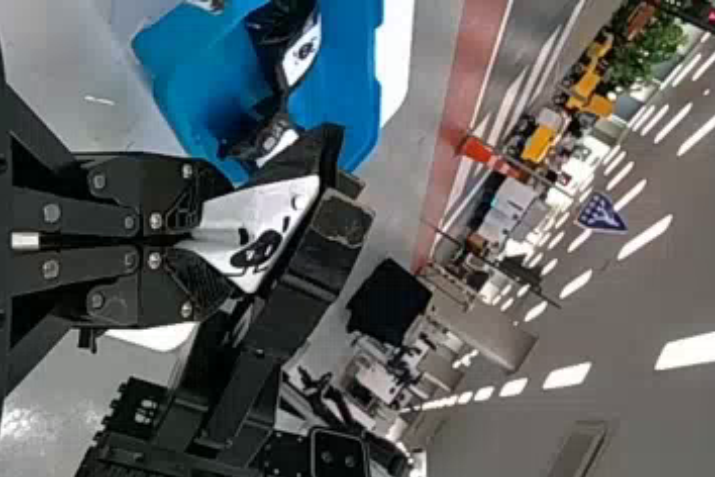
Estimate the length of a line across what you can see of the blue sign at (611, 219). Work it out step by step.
Actual size ≈ 47.4 cm
Endpoints: (584, 206), (627, 227)
Apparent size = √((627 − 584)² + (227 − 206)²) = 48 px
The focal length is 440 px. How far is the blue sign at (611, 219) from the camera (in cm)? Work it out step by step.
Depth = focal length × actual size / apparent size = 440 × 47.4 / 48 = 434.5 cm
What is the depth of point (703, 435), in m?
2.66
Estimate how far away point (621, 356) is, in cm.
422.6
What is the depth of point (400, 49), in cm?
68.0
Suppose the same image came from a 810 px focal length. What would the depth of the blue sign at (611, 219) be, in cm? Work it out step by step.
Depth = focal length × actual size / apparent size = 810 × 47.4 / 48 = 799.9 cm
